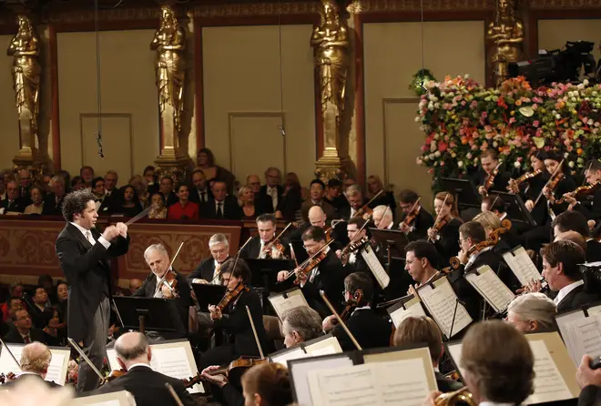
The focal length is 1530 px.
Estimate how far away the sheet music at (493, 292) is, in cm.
951.9
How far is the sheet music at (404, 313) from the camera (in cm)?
883.9
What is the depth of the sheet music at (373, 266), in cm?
1205.6
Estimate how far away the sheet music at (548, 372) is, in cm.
614.9
